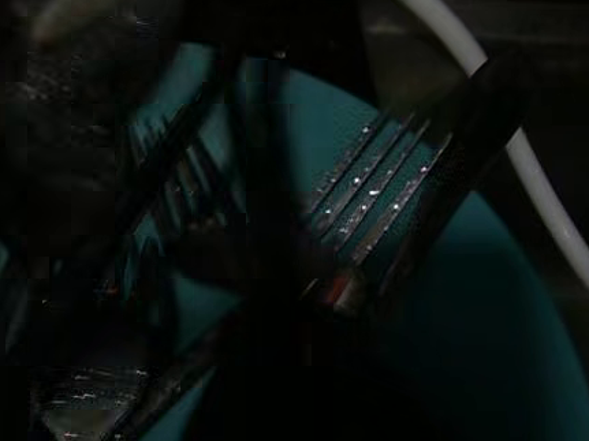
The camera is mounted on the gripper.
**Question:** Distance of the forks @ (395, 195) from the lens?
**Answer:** about 0.146 m

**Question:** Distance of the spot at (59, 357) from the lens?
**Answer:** about 0.091 m

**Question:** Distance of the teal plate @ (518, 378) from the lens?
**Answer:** about 0.125 m

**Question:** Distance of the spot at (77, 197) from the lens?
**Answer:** about 0.111 m

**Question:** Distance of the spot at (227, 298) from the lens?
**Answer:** about 0.107 m

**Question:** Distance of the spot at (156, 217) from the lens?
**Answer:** about 0.115 m

